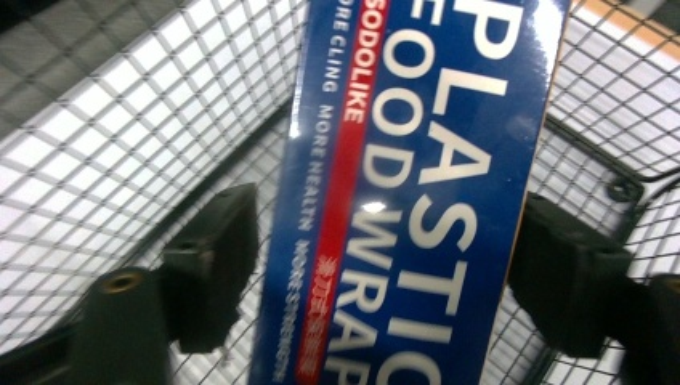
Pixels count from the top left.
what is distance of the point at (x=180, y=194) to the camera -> 204 millimetres
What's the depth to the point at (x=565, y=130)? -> 222 millimetres
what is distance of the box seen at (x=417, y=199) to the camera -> 60 millimetres
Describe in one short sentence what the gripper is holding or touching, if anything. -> The gripper's fingers are on either side of a blue plastic food wrap box, and seem to be gripping it.
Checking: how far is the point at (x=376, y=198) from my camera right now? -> 60 millimetres
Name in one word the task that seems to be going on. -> Picking
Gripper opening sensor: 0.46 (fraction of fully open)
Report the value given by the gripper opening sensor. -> 0.46 of fully open
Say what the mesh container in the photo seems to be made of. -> Metal wire
